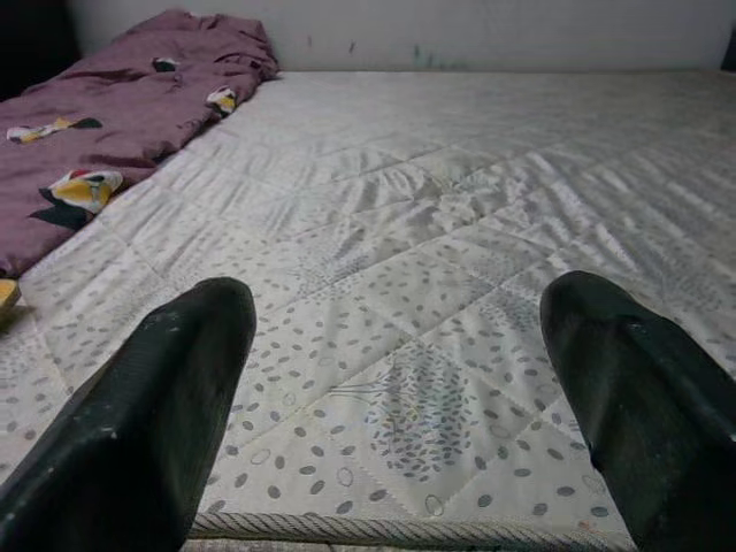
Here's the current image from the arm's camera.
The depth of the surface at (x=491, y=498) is 234 mm.
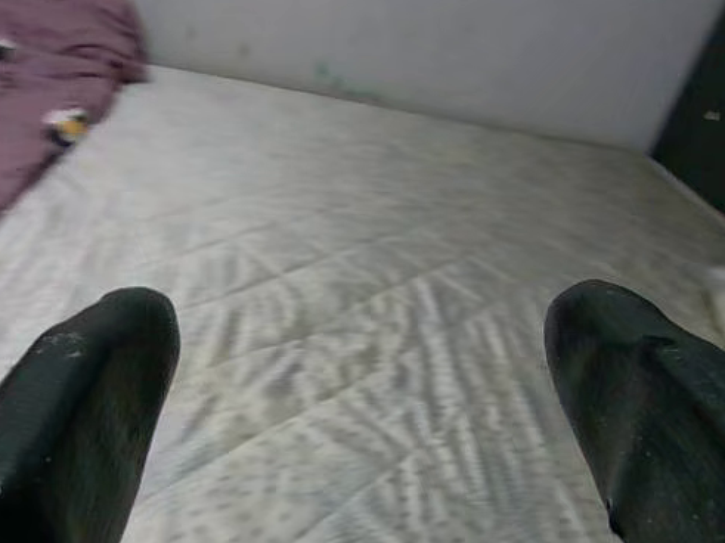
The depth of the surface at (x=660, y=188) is 1305 mm.
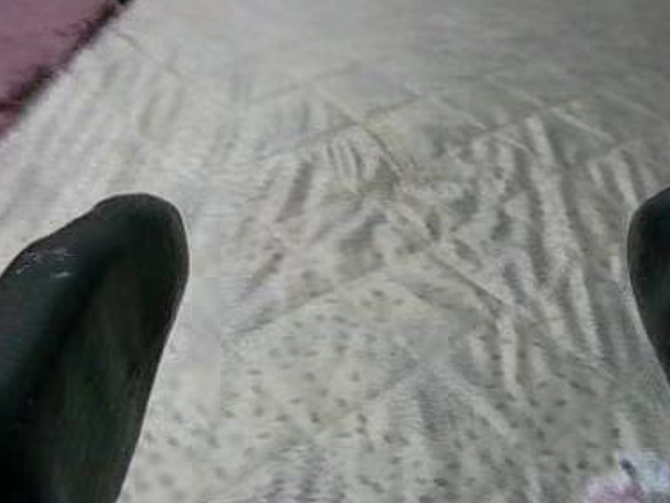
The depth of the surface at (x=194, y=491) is 437 mm.
